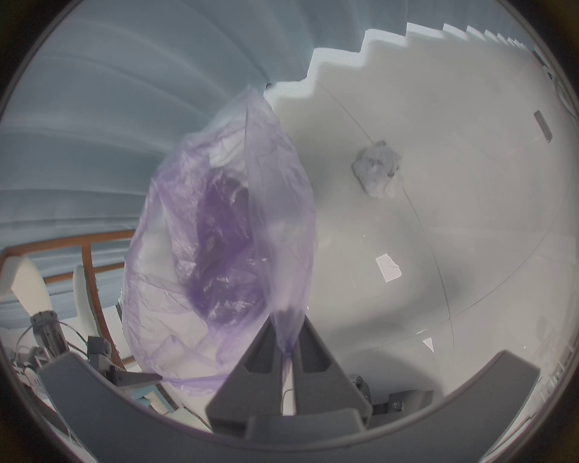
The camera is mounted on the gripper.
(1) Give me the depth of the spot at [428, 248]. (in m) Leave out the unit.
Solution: 0.269
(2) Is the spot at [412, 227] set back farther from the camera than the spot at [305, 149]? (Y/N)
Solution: N
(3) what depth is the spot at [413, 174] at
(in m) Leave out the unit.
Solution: 0.279
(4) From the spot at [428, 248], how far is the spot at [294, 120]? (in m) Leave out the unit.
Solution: 0.467
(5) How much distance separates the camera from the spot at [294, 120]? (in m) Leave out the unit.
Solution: 0.381
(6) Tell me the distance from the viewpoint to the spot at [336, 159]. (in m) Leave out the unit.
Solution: 0.346
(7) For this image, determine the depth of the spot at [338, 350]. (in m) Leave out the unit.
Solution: 0.356
